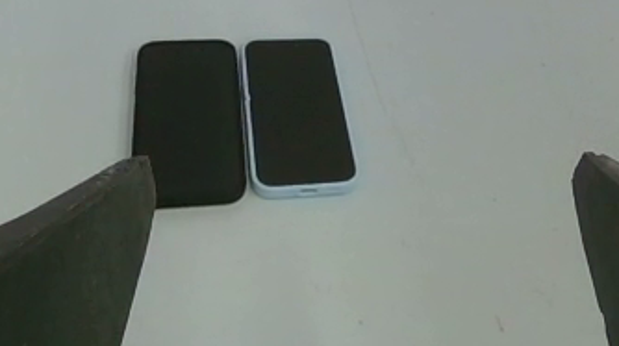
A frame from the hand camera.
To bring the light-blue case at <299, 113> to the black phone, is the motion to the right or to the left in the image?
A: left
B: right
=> A
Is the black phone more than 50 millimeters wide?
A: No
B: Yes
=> B
